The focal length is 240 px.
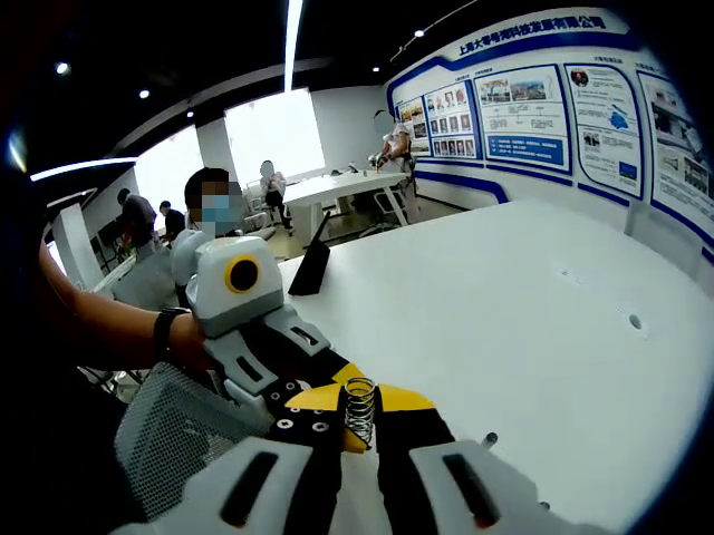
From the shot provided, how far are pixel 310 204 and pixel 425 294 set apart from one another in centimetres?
174.7

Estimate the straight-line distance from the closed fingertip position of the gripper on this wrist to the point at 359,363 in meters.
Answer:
0.20

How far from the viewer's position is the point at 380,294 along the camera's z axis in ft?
1.46

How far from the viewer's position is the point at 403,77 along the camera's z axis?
2.92 m

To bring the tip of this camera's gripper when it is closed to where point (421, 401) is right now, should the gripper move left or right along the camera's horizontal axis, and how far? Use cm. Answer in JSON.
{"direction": "right", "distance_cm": 2.0}

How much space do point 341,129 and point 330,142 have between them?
12.69 inches

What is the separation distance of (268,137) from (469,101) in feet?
10.89

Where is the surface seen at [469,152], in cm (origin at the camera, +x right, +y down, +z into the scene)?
(138.2, -157.9, 250.0)

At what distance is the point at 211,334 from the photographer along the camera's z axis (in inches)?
5.66

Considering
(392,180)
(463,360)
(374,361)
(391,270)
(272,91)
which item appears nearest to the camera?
(463,360)

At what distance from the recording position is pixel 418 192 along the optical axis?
402.5 cm

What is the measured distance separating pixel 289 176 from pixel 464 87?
3.24 meters

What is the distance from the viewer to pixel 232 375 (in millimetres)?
126

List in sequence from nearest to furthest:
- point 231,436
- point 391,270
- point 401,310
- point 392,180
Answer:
point 231,436
point 401,310
point 391,270
point 392,180

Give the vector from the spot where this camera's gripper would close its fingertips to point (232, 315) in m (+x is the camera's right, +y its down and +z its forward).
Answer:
(-0.098, -0.032, 0.027)

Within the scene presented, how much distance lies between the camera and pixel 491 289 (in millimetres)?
390

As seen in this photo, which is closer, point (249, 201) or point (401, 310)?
point (401, 310)

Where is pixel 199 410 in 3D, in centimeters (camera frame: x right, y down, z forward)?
(-16.7, 14.0, 16.8)

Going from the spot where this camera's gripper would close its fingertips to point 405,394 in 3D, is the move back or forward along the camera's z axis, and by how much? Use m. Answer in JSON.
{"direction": "back", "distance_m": 0.035}

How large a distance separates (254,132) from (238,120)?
44.1cm

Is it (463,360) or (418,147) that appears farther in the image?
(418,147)

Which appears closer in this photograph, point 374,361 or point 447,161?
point 374,361

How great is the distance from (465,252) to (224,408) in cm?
56.1

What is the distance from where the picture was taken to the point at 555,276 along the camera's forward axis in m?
0.37

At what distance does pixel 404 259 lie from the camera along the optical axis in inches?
21.72

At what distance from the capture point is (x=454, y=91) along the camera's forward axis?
217.3 cm

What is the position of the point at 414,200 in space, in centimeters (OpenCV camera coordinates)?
(59.0, -83.5, 248.7)
